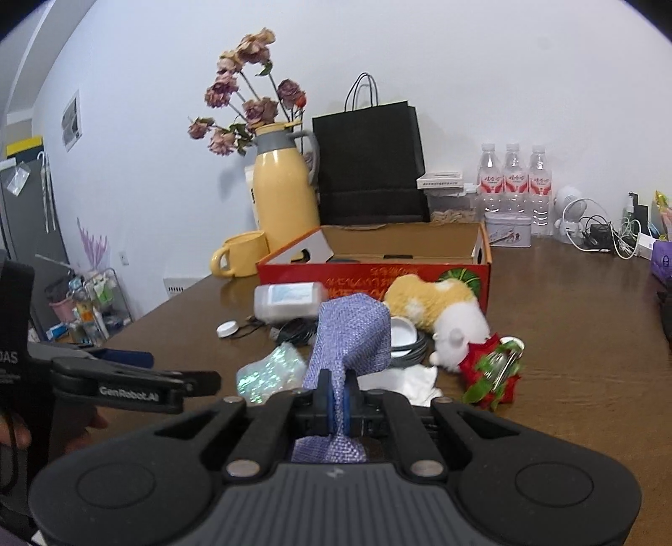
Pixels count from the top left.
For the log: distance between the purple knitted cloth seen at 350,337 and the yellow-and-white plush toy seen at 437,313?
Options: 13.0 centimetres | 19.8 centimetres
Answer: 19.8 centimetres
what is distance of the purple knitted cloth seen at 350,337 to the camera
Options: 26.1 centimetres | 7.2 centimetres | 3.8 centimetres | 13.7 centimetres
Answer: 13.7 centimetres
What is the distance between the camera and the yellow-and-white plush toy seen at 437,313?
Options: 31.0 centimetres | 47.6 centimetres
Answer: 31.0 centimetres
